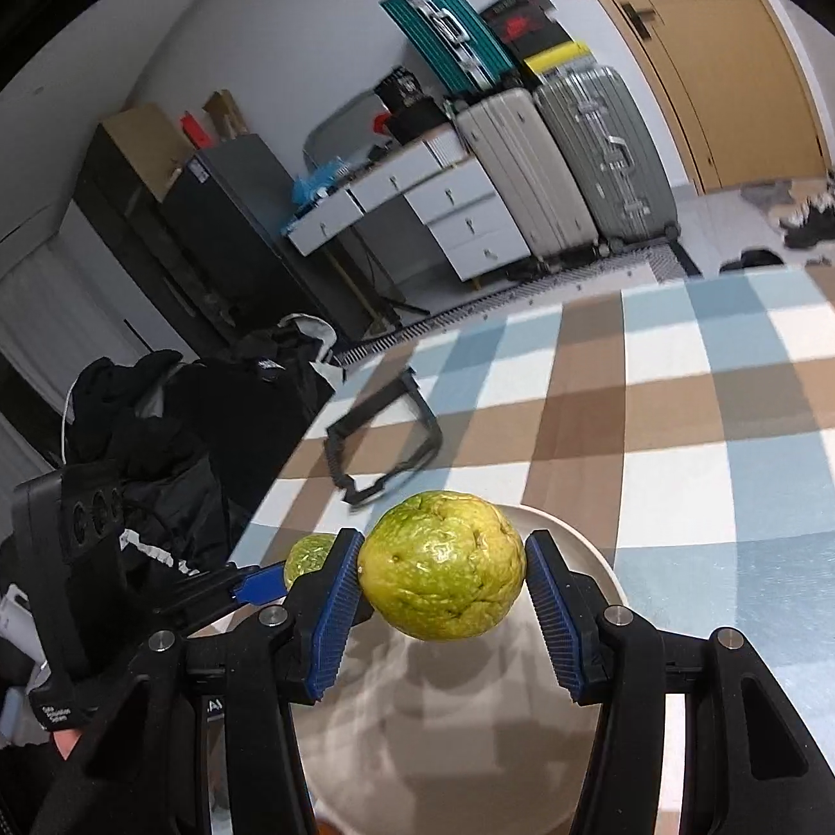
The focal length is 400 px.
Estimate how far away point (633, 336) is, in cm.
28.9
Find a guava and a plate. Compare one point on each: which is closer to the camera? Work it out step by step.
Guava: pixel (442, 566), depth ≈ 9.8 cm
Plate: pixel (459, 737), depth ≈ 15.5 cm
Comparison: 9.8 < 15.5
Answer: guava
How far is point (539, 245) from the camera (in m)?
1.435
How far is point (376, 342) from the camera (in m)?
1.979
